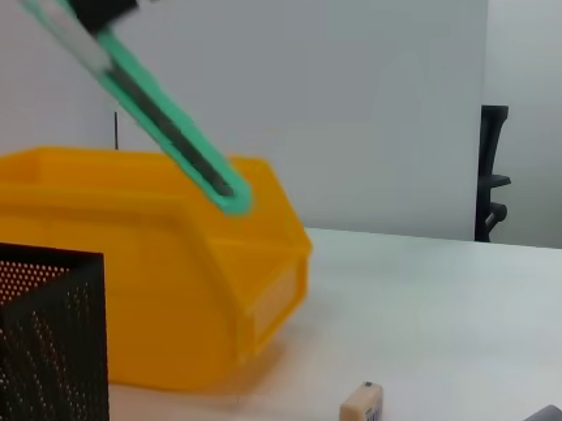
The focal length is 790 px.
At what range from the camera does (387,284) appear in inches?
26.11

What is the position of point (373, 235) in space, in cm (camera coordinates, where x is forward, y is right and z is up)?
(82.2, 9.6, -2.6)

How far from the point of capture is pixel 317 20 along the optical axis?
32.52 inches

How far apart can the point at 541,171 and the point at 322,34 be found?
1918 millimetres

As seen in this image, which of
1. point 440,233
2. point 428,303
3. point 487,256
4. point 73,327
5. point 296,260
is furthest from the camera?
point 440,233

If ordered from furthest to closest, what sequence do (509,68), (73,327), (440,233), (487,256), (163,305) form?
(509,68), (440,233), (487,256), (163,305), (73,327)

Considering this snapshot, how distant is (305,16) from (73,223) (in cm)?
45.8

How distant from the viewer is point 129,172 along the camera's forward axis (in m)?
0.57

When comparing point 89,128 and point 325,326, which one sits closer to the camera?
point 325,326

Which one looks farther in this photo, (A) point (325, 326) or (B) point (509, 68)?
(B) point (509, 68)

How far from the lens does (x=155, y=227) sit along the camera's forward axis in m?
0.43

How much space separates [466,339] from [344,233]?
0.962 ft

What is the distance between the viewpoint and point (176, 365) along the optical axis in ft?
1.50

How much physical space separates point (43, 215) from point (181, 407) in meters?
0.13

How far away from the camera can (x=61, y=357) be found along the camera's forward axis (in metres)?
0.33

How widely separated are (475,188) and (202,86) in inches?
12.32

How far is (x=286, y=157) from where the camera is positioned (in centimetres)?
86.8

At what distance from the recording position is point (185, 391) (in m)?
0.47

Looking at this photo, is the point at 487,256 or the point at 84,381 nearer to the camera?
the point at 84,381

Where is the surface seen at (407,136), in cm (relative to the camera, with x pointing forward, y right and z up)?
(83.3, 13.3, 7.8)

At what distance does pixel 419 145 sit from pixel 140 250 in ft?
1.51

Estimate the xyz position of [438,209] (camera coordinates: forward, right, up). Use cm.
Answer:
(84.2, 16.7, 0.1)

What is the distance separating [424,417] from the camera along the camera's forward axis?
440mm
